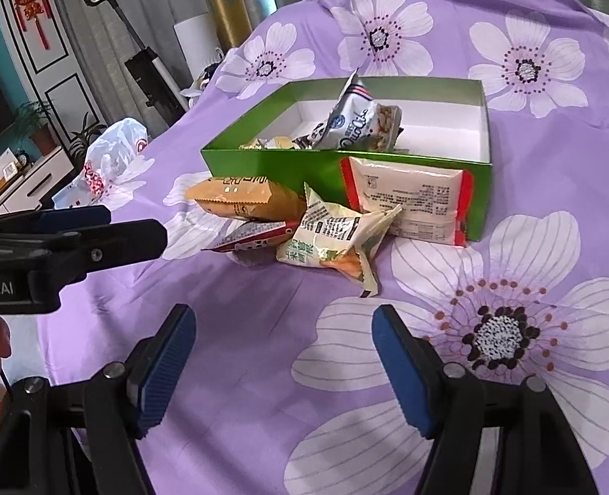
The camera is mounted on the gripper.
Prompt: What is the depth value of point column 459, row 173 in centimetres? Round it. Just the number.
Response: 17

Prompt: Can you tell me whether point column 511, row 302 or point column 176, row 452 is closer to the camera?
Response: point column 176, row 452

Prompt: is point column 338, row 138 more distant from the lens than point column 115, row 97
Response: No.

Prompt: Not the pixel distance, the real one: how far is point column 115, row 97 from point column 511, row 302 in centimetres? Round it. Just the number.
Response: 242

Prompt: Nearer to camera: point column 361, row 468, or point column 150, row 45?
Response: point column 361, row 468

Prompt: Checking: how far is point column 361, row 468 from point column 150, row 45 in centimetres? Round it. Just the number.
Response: 187

